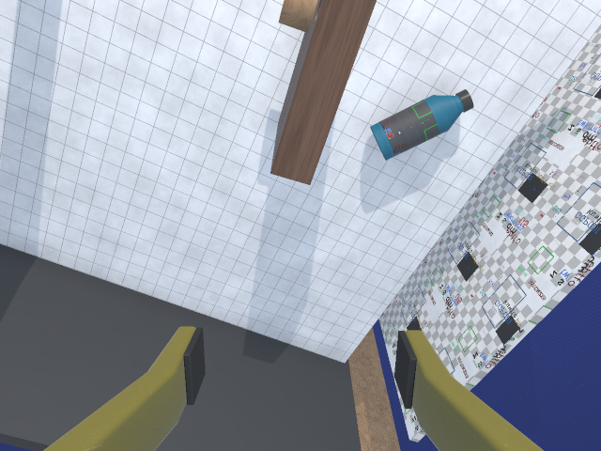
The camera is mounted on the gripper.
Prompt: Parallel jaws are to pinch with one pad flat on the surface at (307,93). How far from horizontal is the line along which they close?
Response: 90 deg

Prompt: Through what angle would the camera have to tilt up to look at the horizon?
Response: 61 deg

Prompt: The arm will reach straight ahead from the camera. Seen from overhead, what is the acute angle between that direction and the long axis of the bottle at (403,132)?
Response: 63 deg

